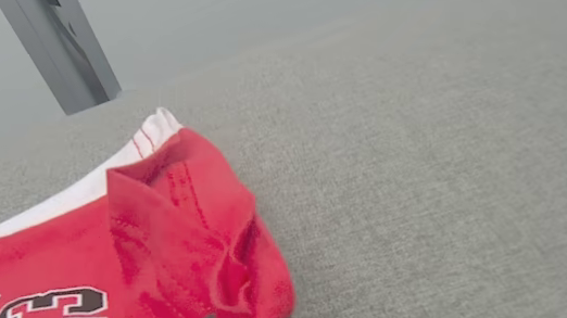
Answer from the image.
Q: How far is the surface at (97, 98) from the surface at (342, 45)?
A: Approx. 40 cm.
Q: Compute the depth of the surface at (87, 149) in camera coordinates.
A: Approx. 26 cm.
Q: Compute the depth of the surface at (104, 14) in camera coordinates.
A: Approx. 57 cm.
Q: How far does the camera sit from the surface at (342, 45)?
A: Approx. 29 cm.
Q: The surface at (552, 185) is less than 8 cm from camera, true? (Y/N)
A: N.
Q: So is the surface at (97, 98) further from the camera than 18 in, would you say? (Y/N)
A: Y.
